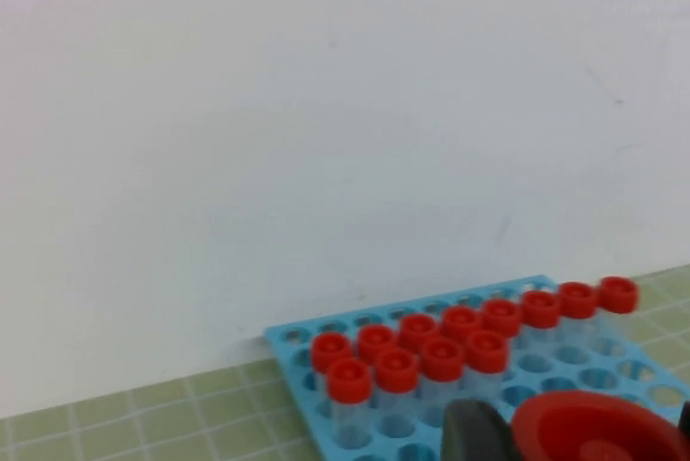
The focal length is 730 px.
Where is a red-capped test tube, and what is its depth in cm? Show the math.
Pixel: (394, 366)
Endpoints: (376, 392), (414, 392)
Apparent size = 414 − 376 = 38 px
True size ≈ 2.6 cm
Depth = focal length × true size ÷ apparent size = 730 × 2.6 ÷ 38 = 49.9 cm
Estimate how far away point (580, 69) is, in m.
0.669
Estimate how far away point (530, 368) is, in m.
0.602
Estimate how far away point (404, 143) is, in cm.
64.8
